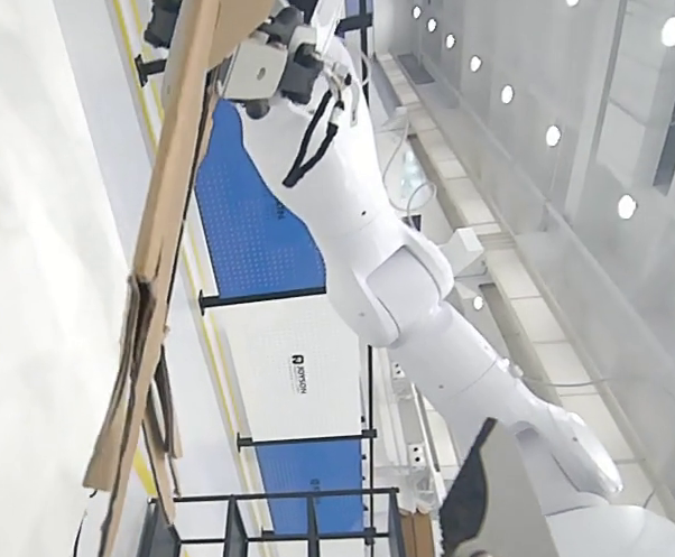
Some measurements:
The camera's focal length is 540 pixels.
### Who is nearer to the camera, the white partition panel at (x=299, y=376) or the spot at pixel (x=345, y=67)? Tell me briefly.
The spot at pixel (x=345, y=67), it seems.

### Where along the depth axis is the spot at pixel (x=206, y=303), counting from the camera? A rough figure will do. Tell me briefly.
3.6 m.

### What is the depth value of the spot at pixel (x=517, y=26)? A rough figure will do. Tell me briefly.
Roughly 6.0 m from the viewpoint.

